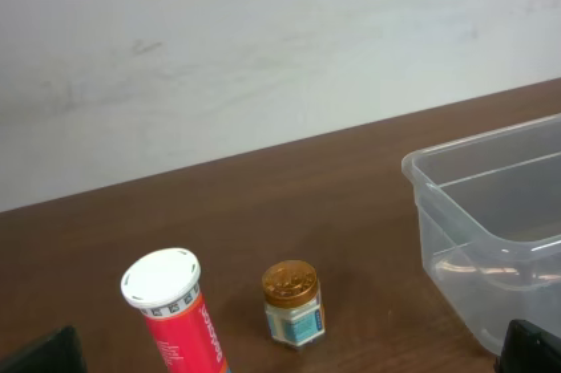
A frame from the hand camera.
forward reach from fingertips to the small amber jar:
16.7 cm
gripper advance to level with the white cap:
7.4 cm
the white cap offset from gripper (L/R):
5.4 cm to the left
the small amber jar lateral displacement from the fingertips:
0.4 cm to the left
